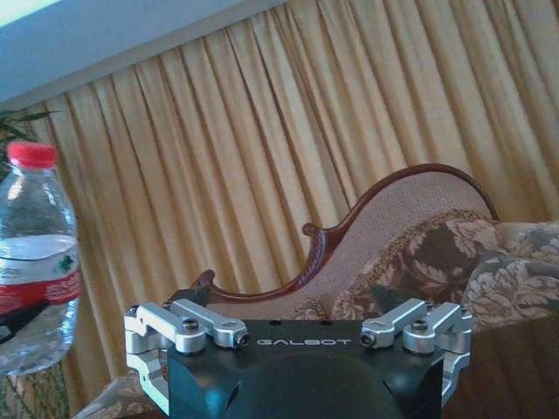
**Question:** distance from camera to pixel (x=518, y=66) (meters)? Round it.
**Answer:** Roughly 1.99 meters.

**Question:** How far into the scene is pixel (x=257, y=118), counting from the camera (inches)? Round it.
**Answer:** 86 inches.

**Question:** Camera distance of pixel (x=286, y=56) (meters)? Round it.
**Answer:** 2.14 meters.

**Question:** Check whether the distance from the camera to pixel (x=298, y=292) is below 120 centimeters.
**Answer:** nope

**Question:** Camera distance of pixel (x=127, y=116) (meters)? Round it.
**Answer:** 2.33 meters, roughly.

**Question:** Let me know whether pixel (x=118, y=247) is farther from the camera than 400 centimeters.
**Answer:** nope

